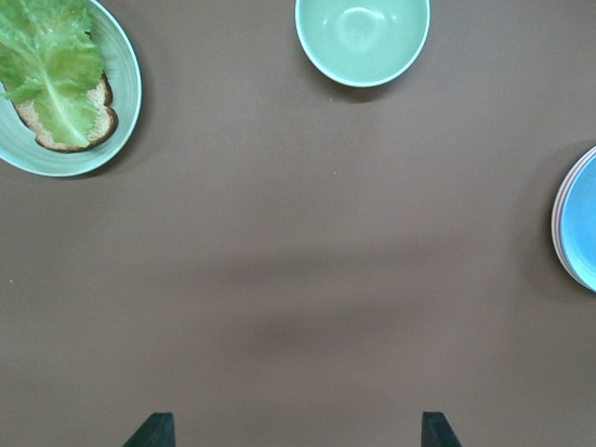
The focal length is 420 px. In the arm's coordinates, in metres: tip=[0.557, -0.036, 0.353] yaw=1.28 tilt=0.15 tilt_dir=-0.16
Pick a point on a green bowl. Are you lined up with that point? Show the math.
Green bowl: pixel (361, 41)
Going straight down, the gripper lands at: (311, 247)
Offset right in the image: about 0.062 m
Offset up in the image: about 0.228 m
Image right, in the arm's axes = (cos(yaw), sin(yaw)) = (cos(1.28), sin(1.28)) = (0.287, 0.958)
Image up, in the arm's axes = (-sin(yaw), cos(yaw)) = (-0.958, 0.287)
Move = offset right * image right + offset up * image up = 0.062 * (0.287, 0.958) + 0.228 * (-0.958, 0.287) = (-0.201, 0.125) m
Goal = tip + move = (0.557, -0.036) + (-0.201, 0.125) = (0.356, 0.089) m
Length of the move = sqrt((-0.201)^2 + 0.125^2) = 0.237 m
Lined up (within 0.02 m)? 0.237 >= 0.02, so no
